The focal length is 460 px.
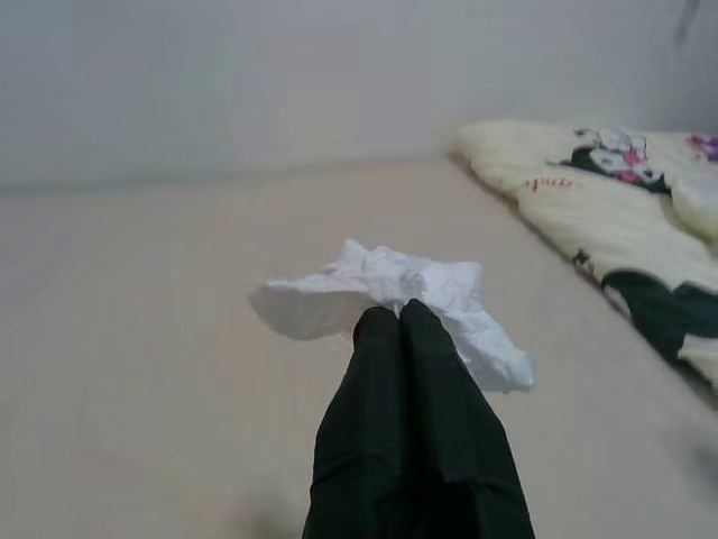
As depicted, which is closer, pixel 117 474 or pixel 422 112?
pixel 117 474

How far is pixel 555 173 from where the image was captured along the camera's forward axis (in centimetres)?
72.5

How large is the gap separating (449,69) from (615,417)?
666 mm

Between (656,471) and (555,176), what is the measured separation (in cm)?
46.9

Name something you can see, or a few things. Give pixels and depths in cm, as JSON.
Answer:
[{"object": "crumpled tissue", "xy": [387, 304], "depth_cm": 11.7}]

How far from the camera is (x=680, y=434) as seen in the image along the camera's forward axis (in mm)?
390

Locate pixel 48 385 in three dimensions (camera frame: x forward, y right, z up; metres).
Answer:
(0.397, -0.274, -0.103)

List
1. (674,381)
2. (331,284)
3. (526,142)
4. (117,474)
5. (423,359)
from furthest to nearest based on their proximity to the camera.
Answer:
1. (526,142)
2. (674,381)
3. (117,474)
4. (331,284)
5. (423,359)

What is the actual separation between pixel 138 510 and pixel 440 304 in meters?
0.31

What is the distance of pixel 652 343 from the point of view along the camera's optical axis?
475 millimetres

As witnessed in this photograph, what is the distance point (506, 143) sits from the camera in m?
0.81

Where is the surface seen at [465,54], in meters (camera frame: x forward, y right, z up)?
(0.835, 0.186, 0.389)

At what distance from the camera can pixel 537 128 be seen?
84.9 centimetres

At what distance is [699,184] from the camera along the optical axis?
654 mm

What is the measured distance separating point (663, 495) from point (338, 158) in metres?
0.69

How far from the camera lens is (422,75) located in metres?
0.83

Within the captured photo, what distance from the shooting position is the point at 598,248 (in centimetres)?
56.1

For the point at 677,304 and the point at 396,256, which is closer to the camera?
the point at 396,256
